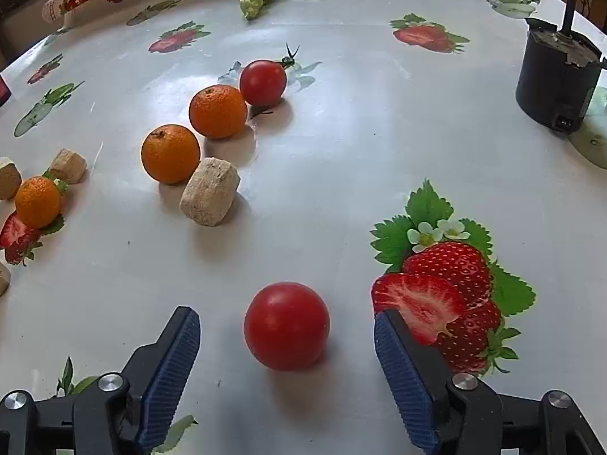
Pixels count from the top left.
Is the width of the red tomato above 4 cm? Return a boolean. false
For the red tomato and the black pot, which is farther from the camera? the black pot
